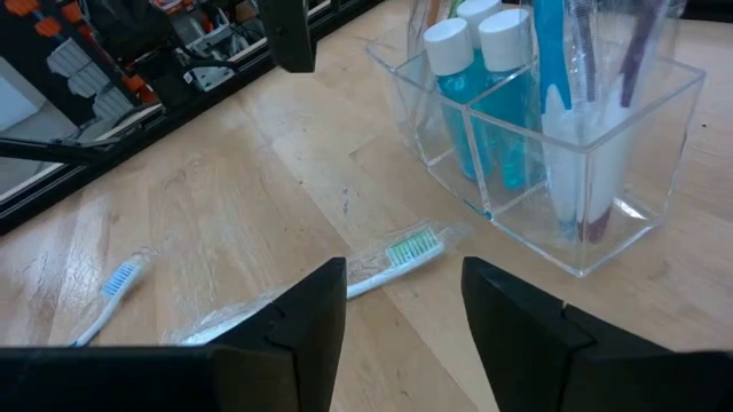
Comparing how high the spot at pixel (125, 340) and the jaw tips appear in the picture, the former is lower.
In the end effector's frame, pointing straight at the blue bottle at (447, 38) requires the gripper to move up.
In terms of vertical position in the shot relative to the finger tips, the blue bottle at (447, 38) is further up.
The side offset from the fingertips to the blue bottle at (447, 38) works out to 3cm to the right.
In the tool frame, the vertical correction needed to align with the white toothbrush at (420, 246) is 4cm down.
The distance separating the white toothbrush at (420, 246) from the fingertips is 10cm.
